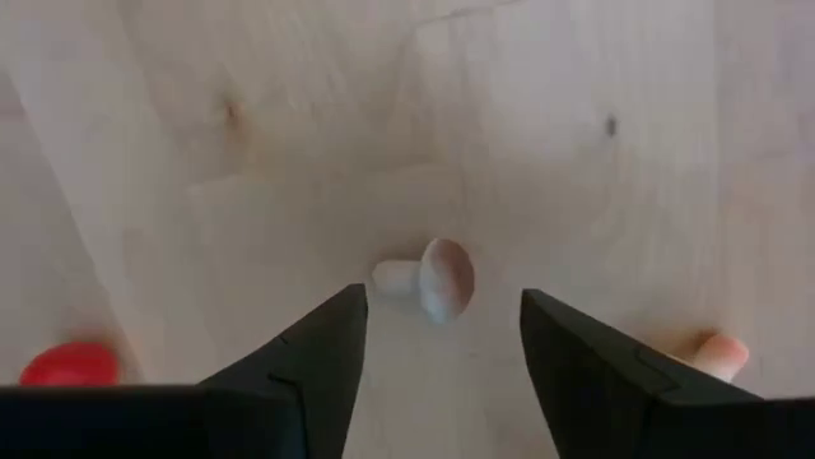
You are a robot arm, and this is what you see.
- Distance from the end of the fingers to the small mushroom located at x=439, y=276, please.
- 2.3cm
